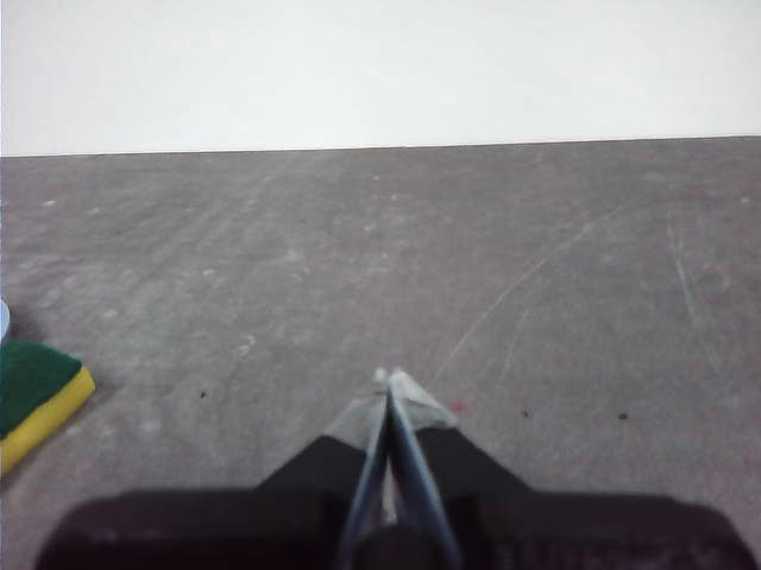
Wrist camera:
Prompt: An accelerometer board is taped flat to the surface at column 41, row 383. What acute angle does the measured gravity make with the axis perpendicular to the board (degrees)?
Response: 26

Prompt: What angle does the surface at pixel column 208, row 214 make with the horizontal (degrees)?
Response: 0

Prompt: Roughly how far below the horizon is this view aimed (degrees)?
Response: 31

